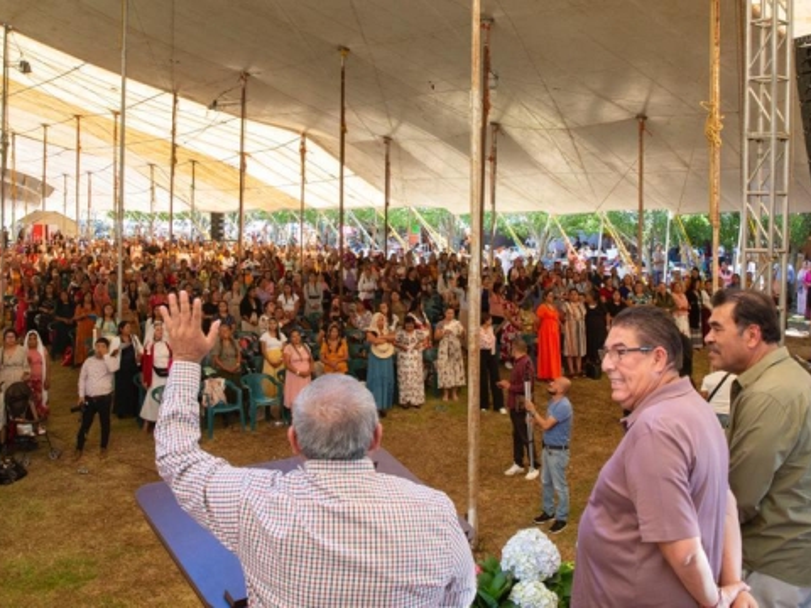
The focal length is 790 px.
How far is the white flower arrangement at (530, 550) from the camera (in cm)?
258.2
